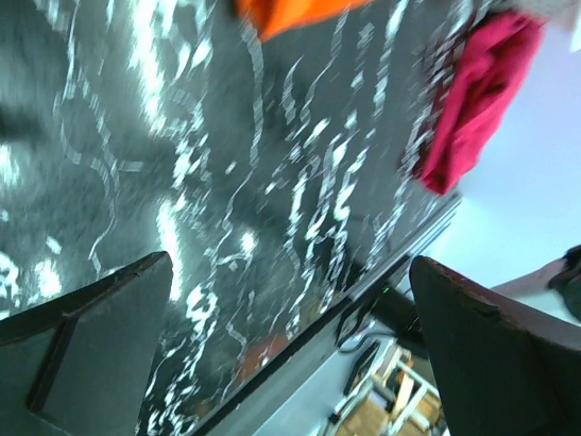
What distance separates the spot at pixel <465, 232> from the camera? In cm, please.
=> 87.6 centimetres
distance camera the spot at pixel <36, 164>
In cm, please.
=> 15.8 centimetres
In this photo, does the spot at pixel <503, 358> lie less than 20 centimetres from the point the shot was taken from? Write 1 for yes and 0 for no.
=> 1
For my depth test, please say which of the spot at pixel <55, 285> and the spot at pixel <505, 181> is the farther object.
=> the spot at pixel <505, 181>
